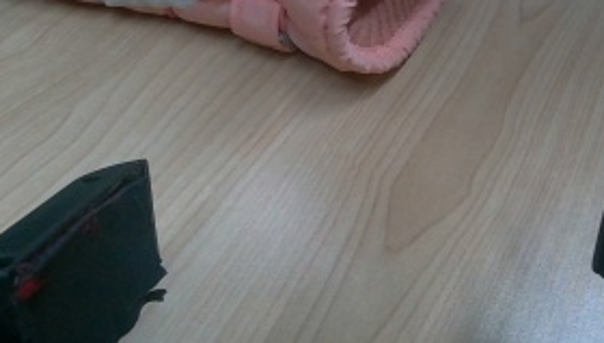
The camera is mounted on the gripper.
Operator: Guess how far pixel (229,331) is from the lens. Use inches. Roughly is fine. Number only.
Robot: 5
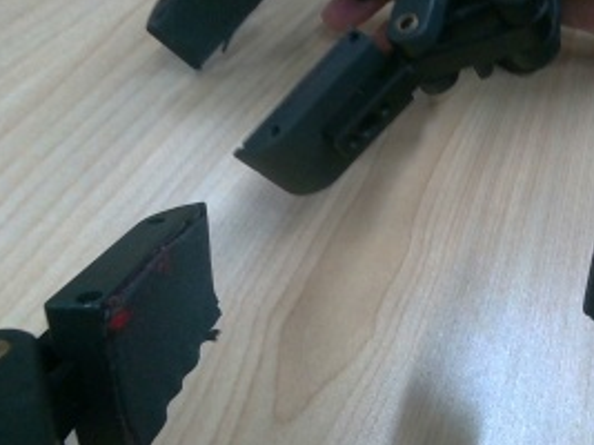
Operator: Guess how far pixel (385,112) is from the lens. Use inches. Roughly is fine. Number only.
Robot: 4
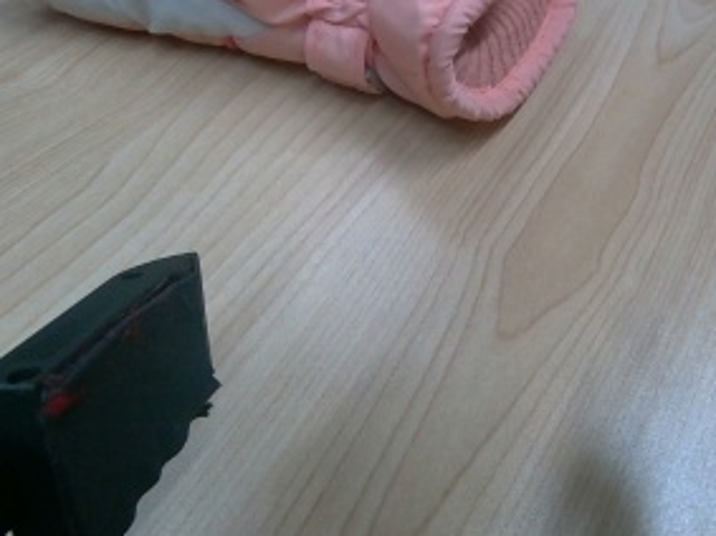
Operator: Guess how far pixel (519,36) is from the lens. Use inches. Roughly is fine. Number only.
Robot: 7
